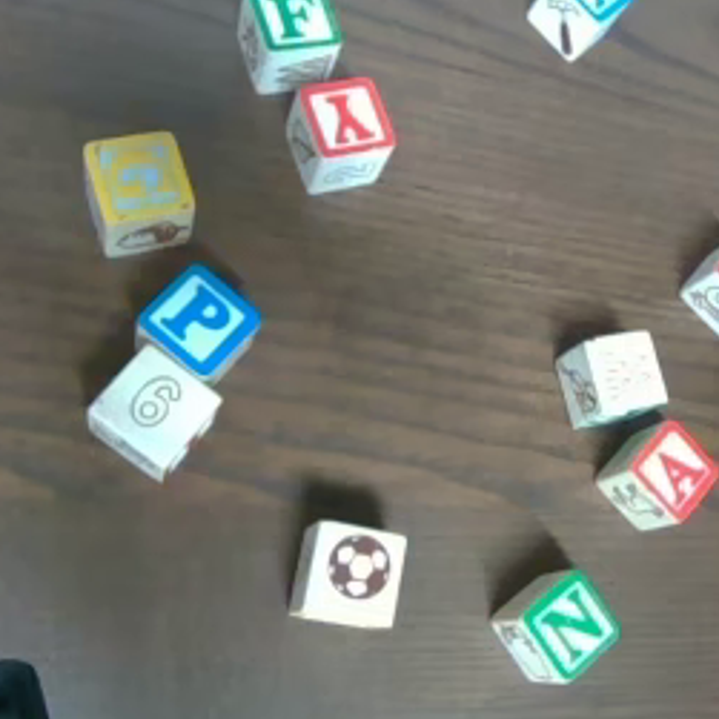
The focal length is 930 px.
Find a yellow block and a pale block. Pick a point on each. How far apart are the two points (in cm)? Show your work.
Yellow block: pixel (136, 176), depth ≈ 31.1 cm
Pale block: pixel (353, 557), depth ≈ 30.5 cm
Offset in the image plane ≈ 14.7 cm
Depth offset = 31.1 - 30.5 = 0.6 cm
Distance = sqrt(offset in the image plane^2 + depth offset^2) = sqrt(14.7^2 + 0.6^2) = 14.7 cm
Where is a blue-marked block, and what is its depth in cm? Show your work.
Position in the image: (201, 325)
Opposite edges: (161, 293), (239, 356)
Size in pixels = sqrt((239 - 161)^2 + (356 - 293)^2) = 100 px
Physical size ≈ 3.2 cm
Depth = focal length * physical size / size in pixels = 930 * 3.2 / 100 = 29.8 cm
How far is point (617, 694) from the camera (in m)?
0.358
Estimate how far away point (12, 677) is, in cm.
9.2
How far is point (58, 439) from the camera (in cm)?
31.0
